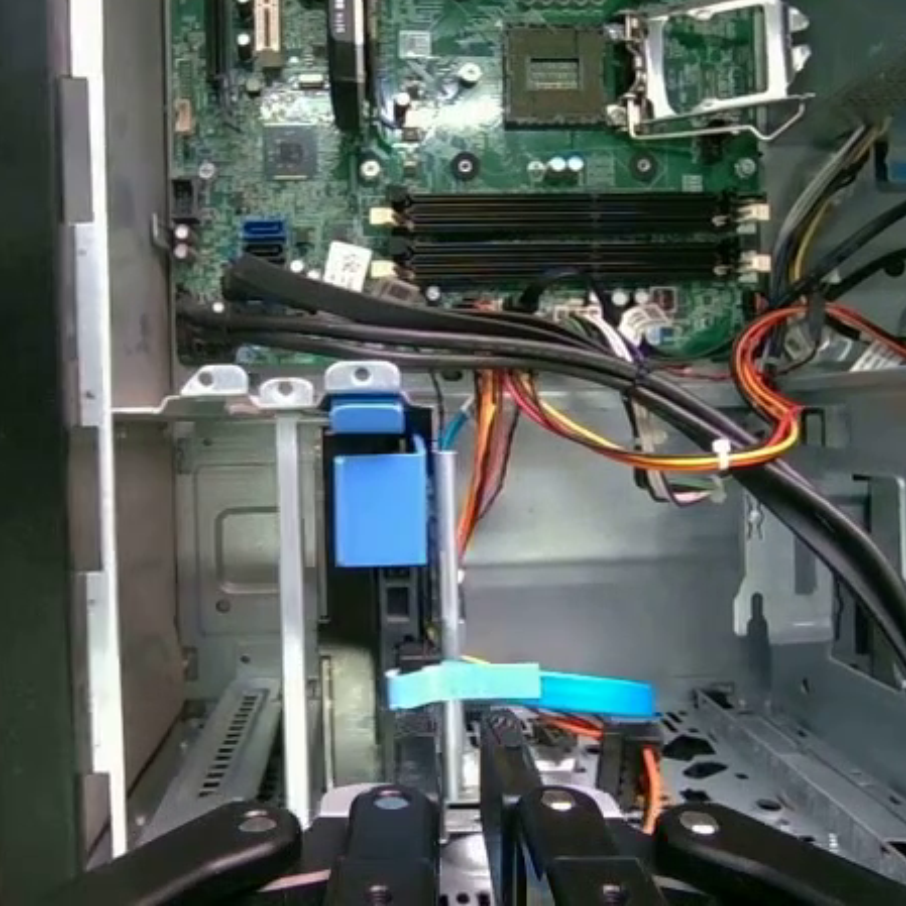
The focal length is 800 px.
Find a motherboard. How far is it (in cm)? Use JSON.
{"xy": [398, 114], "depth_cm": 32.3}
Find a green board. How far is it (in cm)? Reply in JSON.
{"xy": [453, 7], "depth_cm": 32.9}
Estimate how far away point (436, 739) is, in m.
0.197
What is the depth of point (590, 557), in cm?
34.9
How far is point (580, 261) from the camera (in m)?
0.325
